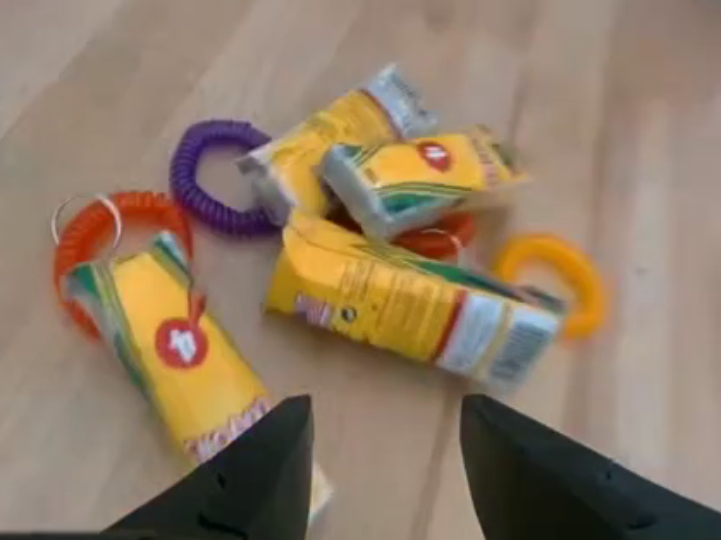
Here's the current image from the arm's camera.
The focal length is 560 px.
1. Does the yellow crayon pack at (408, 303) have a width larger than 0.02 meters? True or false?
True.
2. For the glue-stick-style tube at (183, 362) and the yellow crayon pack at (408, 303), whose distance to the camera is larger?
yellow crayon pack
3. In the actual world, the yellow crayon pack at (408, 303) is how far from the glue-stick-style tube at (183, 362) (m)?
0.070
